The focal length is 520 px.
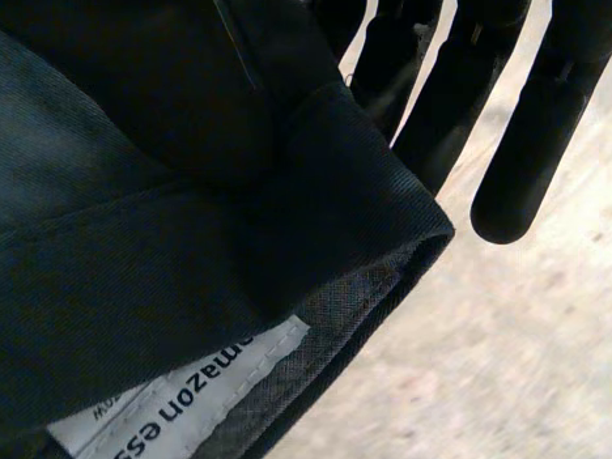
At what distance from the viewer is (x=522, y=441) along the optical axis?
59.4 cm

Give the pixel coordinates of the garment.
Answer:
(88, 217)

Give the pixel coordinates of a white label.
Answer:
(153,428)

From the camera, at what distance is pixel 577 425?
590mm

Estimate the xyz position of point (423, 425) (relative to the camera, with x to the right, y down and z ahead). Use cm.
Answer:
(14.3, 24.0, 62.1)

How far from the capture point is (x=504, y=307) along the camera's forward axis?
0.658 metres

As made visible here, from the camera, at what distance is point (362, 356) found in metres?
0.667

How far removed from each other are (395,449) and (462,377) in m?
0.120

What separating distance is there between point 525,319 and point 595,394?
0.118 m

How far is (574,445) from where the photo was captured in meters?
0.582

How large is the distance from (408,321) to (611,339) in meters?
0.256

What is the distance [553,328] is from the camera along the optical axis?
639 mm

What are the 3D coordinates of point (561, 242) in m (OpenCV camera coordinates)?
(0.348, 0.018, 0.676)

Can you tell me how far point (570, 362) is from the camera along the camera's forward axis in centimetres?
61.9

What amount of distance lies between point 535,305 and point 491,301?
57mm

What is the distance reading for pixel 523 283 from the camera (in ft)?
2.183
